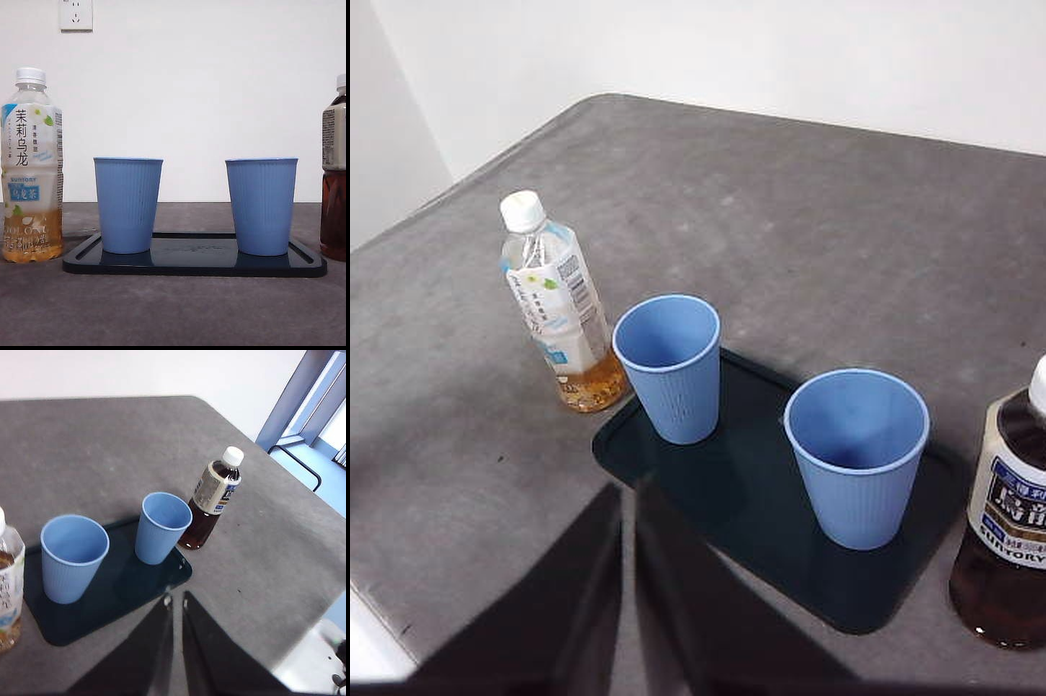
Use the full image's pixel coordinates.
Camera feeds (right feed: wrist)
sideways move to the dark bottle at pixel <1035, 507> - Right: 19 cm.
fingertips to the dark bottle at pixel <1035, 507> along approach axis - 15 cm.
